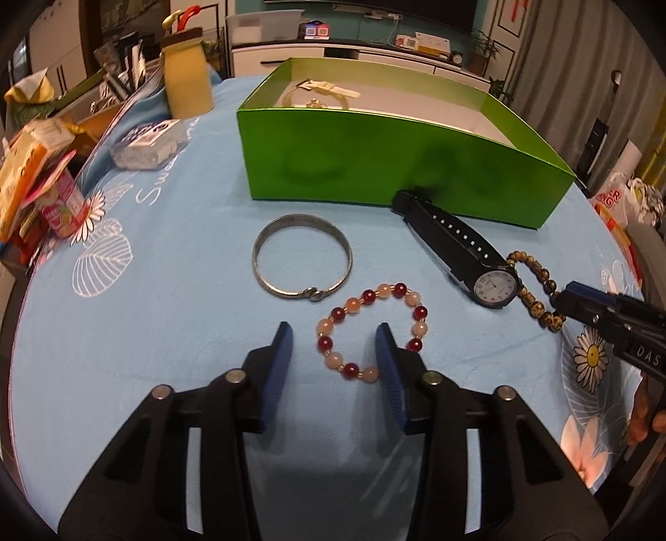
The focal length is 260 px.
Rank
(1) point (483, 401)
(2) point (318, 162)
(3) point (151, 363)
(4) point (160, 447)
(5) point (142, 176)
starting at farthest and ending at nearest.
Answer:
(5) point (142, 176)
(2) point (318, 162)
(3) point (151, 363)
(1) point (483, 401)
(4) point (160, 447)

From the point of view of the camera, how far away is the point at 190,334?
4.81 inches

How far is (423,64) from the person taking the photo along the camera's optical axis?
1381 mm

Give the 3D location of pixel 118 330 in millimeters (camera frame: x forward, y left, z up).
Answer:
(115, 136, -42)

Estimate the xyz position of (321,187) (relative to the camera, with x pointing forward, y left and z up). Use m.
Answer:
(0.176, 0.008, 0.054)

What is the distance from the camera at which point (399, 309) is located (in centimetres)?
14.2

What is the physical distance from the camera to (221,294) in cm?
13.8

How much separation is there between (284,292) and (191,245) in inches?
3.04

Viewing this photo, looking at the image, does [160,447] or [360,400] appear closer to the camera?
[160,447]

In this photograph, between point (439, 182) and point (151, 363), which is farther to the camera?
point (439, 182)

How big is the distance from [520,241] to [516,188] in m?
0.05

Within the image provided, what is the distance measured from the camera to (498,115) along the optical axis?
0.24m

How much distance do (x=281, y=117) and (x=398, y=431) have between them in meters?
0.18

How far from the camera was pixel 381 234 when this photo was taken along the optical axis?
173 millimetres

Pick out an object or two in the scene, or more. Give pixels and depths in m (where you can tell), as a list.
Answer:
- white dial [495,286]: 0.135 m
- plain silver metal bangle [302,261]
- green cardboard box [400,167]: 0.158 m
- red-and-cream bead bracelet [370,330]

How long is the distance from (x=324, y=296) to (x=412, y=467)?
105mm

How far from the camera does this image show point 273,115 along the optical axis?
128 mm

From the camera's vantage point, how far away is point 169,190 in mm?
188
